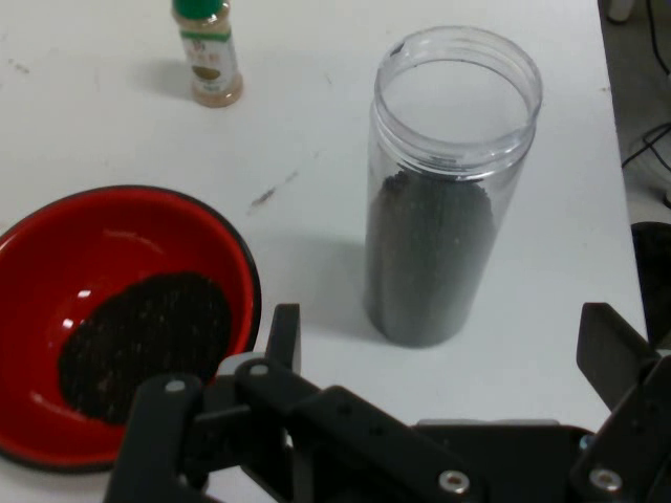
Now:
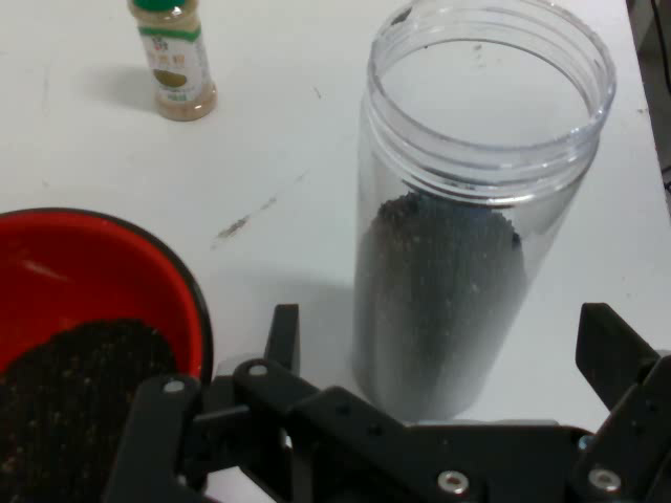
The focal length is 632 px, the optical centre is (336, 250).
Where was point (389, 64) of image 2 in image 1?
[389, 80]
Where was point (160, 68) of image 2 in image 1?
[198, 65]
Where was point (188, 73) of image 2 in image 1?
[221, 68]
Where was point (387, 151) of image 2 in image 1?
[389, 144]
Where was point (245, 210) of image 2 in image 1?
[272, 182]
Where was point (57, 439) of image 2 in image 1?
[140, 364]
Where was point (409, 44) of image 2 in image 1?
[403, 67]
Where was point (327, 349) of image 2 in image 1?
[345, 293]
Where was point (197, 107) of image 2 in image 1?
[228, 95]
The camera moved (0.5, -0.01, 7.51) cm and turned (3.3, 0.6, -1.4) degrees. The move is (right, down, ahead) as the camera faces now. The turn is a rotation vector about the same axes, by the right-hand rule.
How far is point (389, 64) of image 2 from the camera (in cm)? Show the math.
Same point in image 1: (389, 80)
Lens distortion: small
With the camera's turn undone = (389, 80) rotated by (-3.3, -0.6, 1.4) degrees = (385, 120)
Shift in y = 120 - 64 = 56 px
Pixels from centre = 120 - 250 = -130 px
Depth = (focal length * move down - pixels from centre * move ahead) / shift = (632 * (-0.01) - (-130) * 7.51) / 56 = (-6.32 - (-976.3)) / 56 = 969.98 / 56 = 17.3 cm
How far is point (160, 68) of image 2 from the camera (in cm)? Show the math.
Same point in image 1: (198, 65)
Lens distortion: small
With the camera's turn undone = (198, 65) rotated by (-3.3, -0.6, 1.4) degrees = (197, 100)
Shift in x = 197 - 160 = 37 px
Pixels from centre = 197 - 336 = -139 px
Depth = (focal length * move right - pixels from centre * move ahead) / shift = (632 * 0.5 - (-139) * 7.51) / 37 = (316 - (-1043.89)) / 37 = 1359.89 / 37 = 36.8 cm
